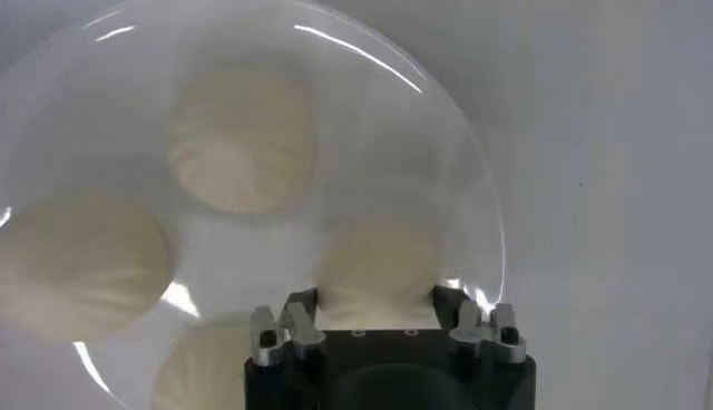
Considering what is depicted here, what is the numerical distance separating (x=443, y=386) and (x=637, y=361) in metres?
0.25

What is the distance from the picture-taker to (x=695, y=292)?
0.953ft

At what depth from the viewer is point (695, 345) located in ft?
0.97

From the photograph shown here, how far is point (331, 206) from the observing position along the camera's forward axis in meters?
0.23

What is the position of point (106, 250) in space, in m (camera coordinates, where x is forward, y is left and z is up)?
(0.196, 0.136, -0.022)

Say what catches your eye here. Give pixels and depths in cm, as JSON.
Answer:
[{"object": "plate", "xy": [468, 167], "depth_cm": 23.1}]

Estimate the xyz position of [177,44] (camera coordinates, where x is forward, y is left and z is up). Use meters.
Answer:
(0.199, 0.099, 0.090)

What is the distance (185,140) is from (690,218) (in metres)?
0.36

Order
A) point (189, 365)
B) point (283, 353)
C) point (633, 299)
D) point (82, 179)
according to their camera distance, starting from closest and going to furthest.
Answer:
point (283, 353), point (82, 179), point (189, 365), point (633, 299)

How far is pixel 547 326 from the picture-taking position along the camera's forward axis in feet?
0.89

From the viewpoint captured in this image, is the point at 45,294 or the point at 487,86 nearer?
the point at 45,294

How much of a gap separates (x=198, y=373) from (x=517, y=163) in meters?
0.26

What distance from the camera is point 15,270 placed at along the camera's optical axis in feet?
0.61

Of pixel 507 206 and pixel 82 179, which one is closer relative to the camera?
pixel 82 179

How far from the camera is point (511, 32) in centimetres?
24.7

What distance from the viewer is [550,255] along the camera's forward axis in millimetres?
265

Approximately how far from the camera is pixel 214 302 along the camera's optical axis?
9.60 inches

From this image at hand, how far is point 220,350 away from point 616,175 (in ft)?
1.01
